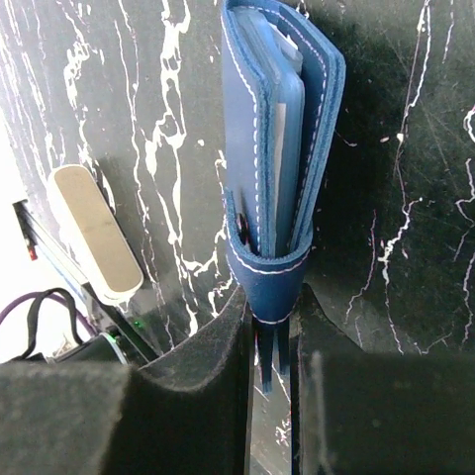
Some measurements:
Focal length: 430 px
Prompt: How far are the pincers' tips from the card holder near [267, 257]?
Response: 0.049 m from the fingertips.

